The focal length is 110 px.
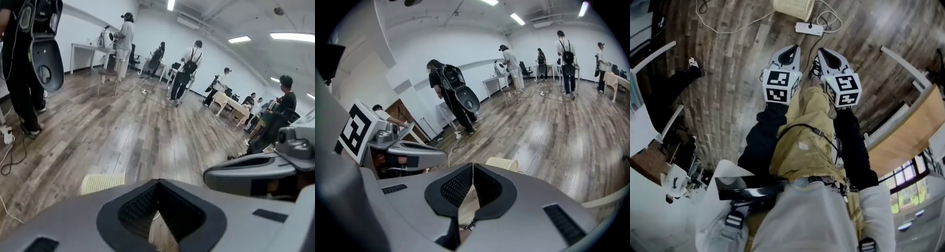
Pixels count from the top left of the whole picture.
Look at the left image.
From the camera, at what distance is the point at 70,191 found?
21.22 inches

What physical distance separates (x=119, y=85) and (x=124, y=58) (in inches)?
24.68

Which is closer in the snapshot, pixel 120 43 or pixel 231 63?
pixel 120 43

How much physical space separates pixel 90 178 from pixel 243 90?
679.8 centimetres

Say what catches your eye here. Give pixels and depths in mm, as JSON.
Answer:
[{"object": "basket", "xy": [103, 182], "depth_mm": 531}]

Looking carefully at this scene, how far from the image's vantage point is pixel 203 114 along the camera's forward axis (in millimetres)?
2946

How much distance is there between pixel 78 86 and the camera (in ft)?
5.475

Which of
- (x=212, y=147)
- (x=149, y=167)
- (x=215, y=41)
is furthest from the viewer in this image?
(x=215, y=41)

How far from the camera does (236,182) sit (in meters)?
0.085

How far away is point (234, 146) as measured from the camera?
2031 millimetres

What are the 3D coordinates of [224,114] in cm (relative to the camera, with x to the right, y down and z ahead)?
(291.7, -51.9, 422.6)

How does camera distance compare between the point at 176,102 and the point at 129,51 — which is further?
the point at 176,102

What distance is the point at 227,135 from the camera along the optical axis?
7.831ft

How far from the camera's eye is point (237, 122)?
3.734 metres

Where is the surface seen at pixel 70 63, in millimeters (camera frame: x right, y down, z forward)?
(-1972, -1416, 1817)

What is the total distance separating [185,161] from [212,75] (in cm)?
498.1

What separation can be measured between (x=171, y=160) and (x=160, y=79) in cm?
409.8

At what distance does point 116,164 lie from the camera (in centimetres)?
86.7
